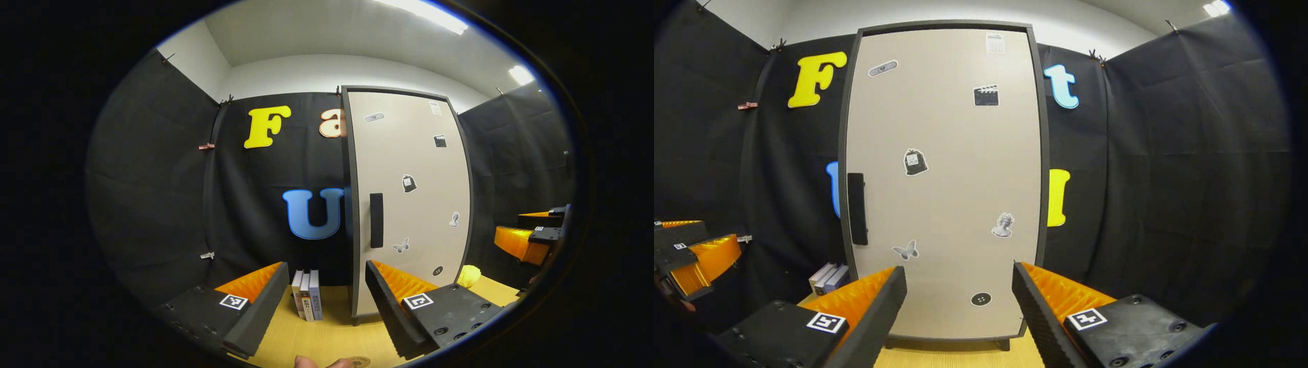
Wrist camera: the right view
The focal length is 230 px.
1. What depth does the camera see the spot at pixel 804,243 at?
73.1 cm
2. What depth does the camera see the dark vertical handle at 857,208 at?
35.6 cm
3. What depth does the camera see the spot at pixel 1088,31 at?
98.9 cm
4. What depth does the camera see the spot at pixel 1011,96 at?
38.0 cm
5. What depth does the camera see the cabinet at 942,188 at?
38.5 cm
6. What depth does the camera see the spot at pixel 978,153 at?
38.5 cm
